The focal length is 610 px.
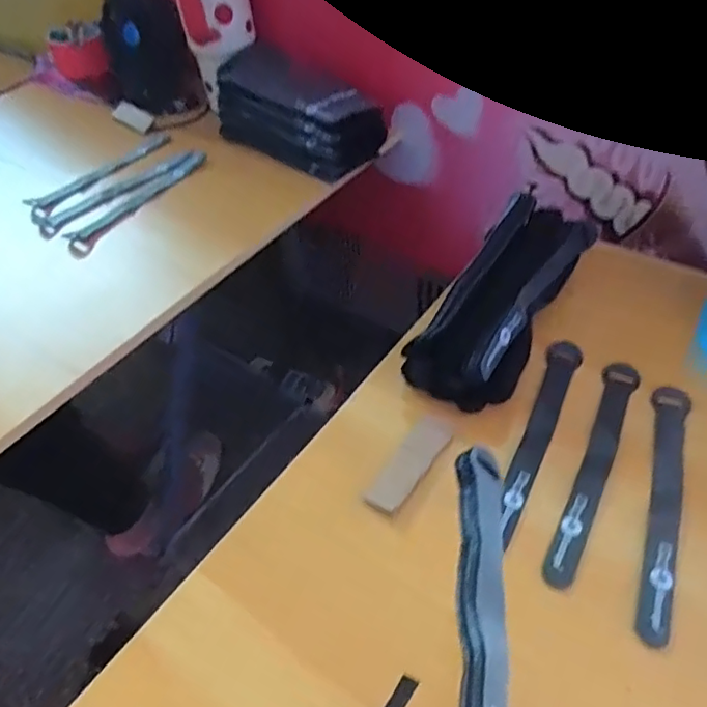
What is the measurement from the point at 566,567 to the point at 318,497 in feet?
0.58

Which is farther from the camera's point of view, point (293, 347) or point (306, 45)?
point (293, 347)

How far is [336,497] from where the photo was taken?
457mm

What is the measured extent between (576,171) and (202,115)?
530mm

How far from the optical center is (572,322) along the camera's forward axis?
550 mm

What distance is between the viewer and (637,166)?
0.64 meters

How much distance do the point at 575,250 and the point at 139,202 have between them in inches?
19.62

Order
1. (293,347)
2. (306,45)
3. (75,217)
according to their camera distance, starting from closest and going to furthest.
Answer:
(75,217), (306,45), (293,347)

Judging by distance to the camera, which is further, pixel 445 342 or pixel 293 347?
pixel 293 347

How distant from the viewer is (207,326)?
1.10 meters

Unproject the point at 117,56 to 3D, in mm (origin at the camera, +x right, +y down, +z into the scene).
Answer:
(-369, -465, 949)

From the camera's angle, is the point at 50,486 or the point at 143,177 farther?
the point at 50,486

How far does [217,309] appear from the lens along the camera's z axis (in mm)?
1103

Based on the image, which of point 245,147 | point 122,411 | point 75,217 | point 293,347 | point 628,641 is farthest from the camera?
point 293,347

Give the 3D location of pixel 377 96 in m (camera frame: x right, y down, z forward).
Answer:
(0.041, -0.431, 1.019)

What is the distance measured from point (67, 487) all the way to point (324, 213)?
0.67m

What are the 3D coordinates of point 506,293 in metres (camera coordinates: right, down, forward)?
(0.127, -0.049, 0.502)

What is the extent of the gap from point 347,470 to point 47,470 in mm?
758

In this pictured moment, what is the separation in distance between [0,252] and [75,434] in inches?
14.03

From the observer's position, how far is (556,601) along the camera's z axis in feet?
1.23

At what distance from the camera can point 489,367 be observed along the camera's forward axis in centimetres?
46.7

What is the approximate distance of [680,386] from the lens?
49.5 cm

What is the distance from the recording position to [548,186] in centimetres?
71.9
